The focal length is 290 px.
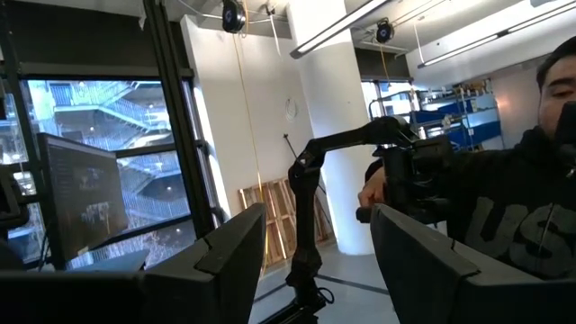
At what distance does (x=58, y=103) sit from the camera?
9.130 feet

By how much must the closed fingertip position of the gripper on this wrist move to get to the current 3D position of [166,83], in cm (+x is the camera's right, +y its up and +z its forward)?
(-27.2, 19.1, 50.0)

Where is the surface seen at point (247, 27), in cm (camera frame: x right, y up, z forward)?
(-50.9, 163.4, 344.8)

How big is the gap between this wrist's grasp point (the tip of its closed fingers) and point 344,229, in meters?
3.493

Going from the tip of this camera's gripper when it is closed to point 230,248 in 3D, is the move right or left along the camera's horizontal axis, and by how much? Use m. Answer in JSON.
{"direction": "left", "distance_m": 0.024}

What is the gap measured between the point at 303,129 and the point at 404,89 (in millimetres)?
2626

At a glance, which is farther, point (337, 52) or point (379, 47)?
point (379, 47)

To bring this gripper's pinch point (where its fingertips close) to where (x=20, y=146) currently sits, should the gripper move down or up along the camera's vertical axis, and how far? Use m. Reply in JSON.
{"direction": "up", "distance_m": 0.178}

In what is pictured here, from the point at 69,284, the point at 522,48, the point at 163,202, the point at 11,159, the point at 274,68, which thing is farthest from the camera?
the point at 522,48

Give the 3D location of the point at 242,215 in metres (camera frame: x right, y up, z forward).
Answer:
(-0.015, -0.016, 0.092)

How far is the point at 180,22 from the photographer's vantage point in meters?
3.348

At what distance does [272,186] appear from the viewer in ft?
11.643

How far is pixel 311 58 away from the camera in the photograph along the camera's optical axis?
10.963ft

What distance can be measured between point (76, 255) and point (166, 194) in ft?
8.089

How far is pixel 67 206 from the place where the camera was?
83.9cm

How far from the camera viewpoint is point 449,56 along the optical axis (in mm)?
5004

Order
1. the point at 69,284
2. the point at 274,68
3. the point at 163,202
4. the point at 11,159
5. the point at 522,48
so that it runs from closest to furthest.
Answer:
the point at 69,284 < the point at 11,159 < the point at 163,202 < the point at 274,68 < the point at 522,48

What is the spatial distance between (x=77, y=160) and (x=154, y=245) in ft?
7.907

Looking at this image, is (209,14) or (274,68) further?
(274,68)

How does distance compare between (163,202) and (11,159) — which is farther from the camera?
(163,202)

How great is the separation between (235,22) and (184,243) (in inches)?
96.31

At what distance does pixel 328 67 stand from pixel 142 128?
2.160 meters

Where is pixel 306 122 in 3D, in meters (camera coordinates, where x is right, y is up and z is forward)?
(0.204, 0.548, 3.804)

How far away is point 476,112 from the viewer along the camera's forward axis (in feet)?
15.461

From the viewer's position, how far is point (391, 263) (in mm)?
88

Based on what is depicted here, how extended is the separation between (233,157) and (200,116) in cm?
62.6

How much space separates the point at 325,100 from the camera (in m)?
3.343
